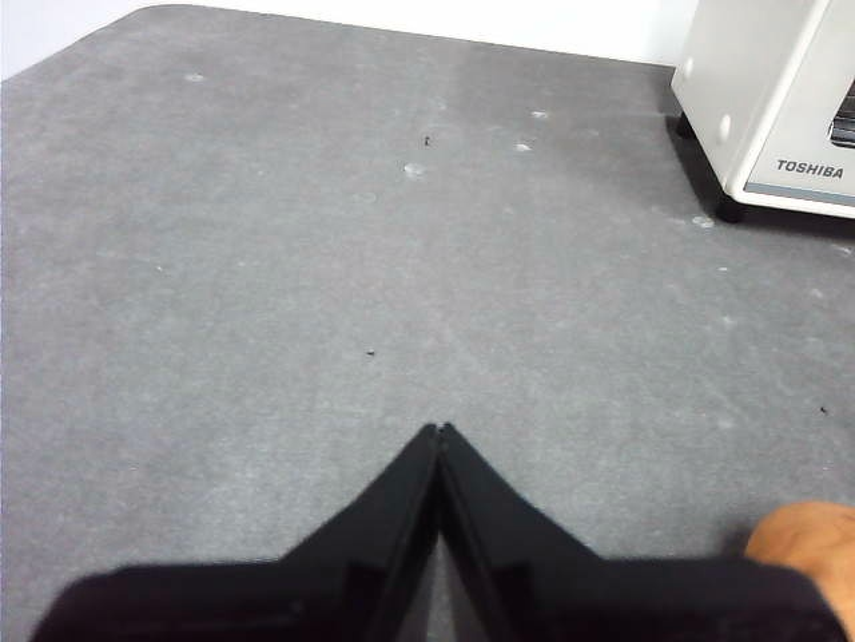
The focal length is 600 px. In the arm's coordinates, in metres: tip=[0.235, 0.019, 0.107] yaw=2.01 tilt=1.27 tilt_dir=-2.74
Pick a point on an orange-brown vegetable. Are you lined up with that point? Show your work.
Orange-brown vegetable: at (808, 542)
Spot straight below the gripper: below the image
Gap right in the image ≈ 0.114 m
Gap up in the image ≈ 0.022 m
Image right, in the arm's axes = (cos(yaw), sin(yaw)) = (cos(2.01), sin(2.01)) = (-0.425, 0.905)
Image up, in the arm's axes = (-sin(yaw), cos(yaw)) = (-0.905, -0.425)
Move = gap right × image right + gap up × image up = 0.114 × (-0.425, 0.905) + 0.022 × (-0.905, -0.425) = (-0.068, 0.094) m
Target = tip + move = (0.235, 0.019) + (-0.068, 0.094) = (0.167, 0.113) m
Length of the move = √((-0.068)² + 0.094²) = 0.116 m
Lined up (within 0.02 m)? 0.116 ≥ 0.02, so no
